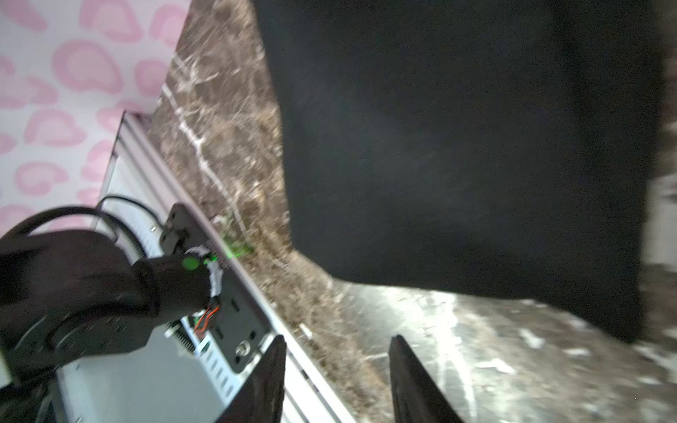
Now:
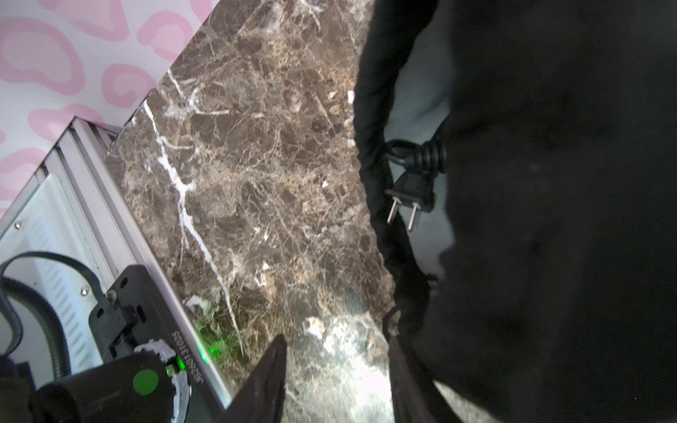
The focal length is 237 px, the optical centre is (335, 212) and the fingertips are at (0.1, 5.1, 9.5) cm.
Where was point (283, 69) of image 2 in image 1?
[248, 27]
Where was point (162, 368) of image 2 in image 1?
[201, 259]
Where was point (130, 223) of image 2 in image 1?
[171, 177]
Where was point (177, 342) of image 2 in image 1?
[210, 246]
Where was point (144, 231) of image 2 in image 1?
[180, 180]
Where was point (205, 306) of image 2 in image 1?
[224, 221]
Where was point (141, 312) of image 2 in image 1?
[186, 232]
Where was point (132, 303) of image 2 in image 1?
[180, 227]
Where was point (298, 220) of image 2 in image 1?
[272, 143]
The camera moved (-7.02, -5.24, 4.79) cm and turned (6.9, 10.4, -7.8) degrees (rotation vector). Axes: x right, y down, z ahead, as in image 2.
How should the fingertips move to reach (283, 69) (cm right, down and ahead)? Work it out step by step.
Match in image 1: (248, 27)
Lens distortion: small
With the camera's turn undone = (248, 27) rotated by (-6.9, -10.4, 7.8) degrees = (230, 45)
Shift in x = 230 - 283 = -53 px
Pixels from centre = 230 - 335 = -105 px
Depth = (focal length × move right - pixels from centre × move ahead) / shift = (237 × (-7.02) - (-105) × 4.79) / (-53) = (-1663.74 - (-502.95)) / (-53) = -1160.79 / (-53) = 21.9 cm
Right of the camera ≈ -4.9 cm
Down from the camera ≈ -12.3 cm
Offset = (right, down, depth) - fingertips = (-4.9, -12.3, 21.9) - (0.1, 5.1, 9.5) = (-5.0, -17.4, 12.4) cm
Is that point where the fingertips would close? no
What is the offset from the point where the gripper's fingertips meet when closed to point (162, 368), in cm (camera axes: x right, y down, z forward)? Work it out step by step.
Match in image 1: (201, 259)
Lens distortion: small
With the camera's turn undone = (201, 259) rotated by (-6.9, -10.4, 7.8) degrees = (123, 273)
Shift in y = 273 - 368 = -95 px
Pixels from centre = 273 - 212 = 61 px
Depth = (focal length × move down - pixels from centre × move ahead) / shift = (237 × (-5.24) - 61 × 4.79) / (-95) = (-1241.88 - 292.19) / (-95) = -1534.07 / (-95) = 16.1 cm
Right of the camera ≈ -11.8 cm
Down from the camera ≈ 9.9 cm
Offset = (right, down, depth) - fingertips = (-11.8, 9.9, 16.1) - (0.1, 5.1, 9.5) = (-11.9, 4.8, 6.6) cm
Is that point where the fingertips would close? no
